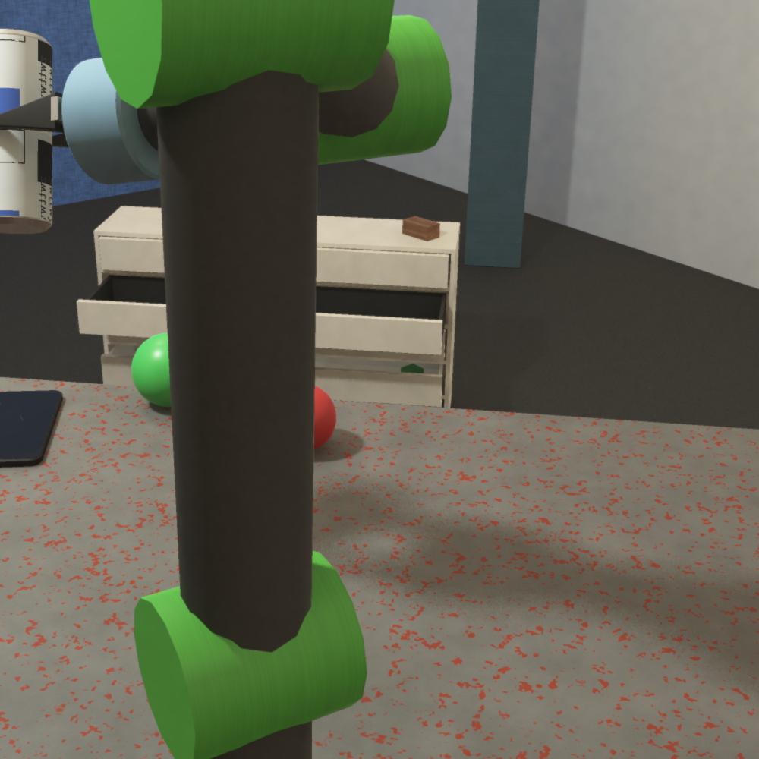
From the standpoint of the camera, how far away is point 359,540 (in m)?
0.94

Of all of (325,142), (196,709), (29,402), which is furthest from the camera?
(29,402)

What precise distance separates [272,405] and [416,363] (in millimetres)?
2236

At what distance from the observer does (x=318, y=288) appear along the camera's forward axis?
254.8 cm

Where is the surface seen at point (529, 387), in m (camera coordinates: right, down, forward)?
(0.373, 0.020, 2.871)

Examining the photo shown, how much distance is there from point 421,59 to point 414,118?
0.113ft

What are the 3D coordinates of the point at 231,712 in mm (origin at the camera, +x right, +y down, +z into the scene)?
(-69, 155, 537)

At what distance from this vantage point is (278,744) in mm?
572

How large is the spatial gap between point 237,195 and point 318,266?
6.741 ft

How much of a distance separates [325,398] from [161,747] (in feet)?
1.35

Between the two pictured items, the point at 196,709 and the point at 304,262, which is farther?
the point at 196,709

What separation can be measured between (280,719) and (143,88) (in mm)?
305

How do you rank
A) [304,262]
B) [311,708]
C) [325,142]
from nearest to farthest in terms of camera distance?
[304,262] < [311,708] < [325,142]

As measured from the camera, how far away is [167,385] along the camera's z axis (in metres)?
1.12

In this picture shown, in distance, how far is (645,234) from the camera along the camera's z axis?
12.622 ft

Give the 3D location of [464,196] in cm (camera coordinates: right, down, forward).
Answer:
(32.5, -70.1, 443.5)

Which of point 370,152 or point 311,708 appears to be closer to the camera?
point 311,708

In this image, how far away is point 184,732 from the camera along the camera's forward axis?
1.793 feet

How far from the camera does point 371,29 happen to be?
43.1cm

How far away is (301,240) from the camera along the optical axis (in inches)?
18.34

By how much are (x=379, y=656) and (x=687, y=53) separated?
3131 mm

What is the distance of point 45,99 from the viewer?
2.468ft

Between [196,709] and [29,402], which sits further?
[29,402]
